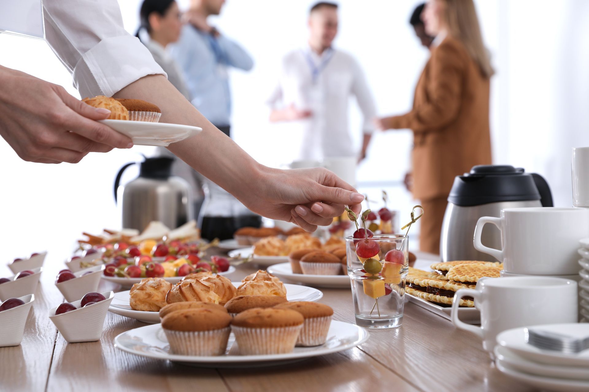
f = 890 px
In this picture, how far from the camera is the white shirt cuff? Use a full sentence.
=> From the viewpoint of this photo, the white shirt cuff is 119.6 centimetres away.
distance the white coffee cup at column 517, row 304 and the plate of muffins at column 241, row 334
Use a full sentence.
=> A straight line from the white coffee cup at column 517, row 304 to the plate of muffins at column 241, row 334 would be 25.3 centimetres long.
Tell me which of the white coffee cup at column 517, row 304 and the plate of waffle cookies at column 448, row 285 is more distant from the lens. Use a full sentence.
=> As for the white coffee cup at column 517, row 304 and the plate of waffle cookies at column 448, row 285, the farther away is the plate of waffle cookies.
Would you say the plate of muffins at column 241, row 334 or the drinking glass at column 379, row 279 is farther from the camera? Use a full sentence.
=> Comparing the drinking glass at column 379, row 279 and the plate of muffins at column 241, row 334, the more distant object is the drinking glass.
What's the 3D distance the drinking glass at column 379, row 279 to the white shirt cuff at column 113, row 65? Use a full sentence.
=> The 3D distance between the drinking glass at column 379, row 279 and the white shirt cuff at column 113, row 65 comes to 48.6 centimetres.
Say whether point column 219, row 148 sits closer to the lens than the white plate at column 160, row 347 does. Yes or no?
=> no
nearer the camera? point column 421, row 283 or point column 508, row 305
Use a full sentence.
=> Between point column 421, row 283 and point column 508, row 305, the lens is nearest to point column 508, row 305.
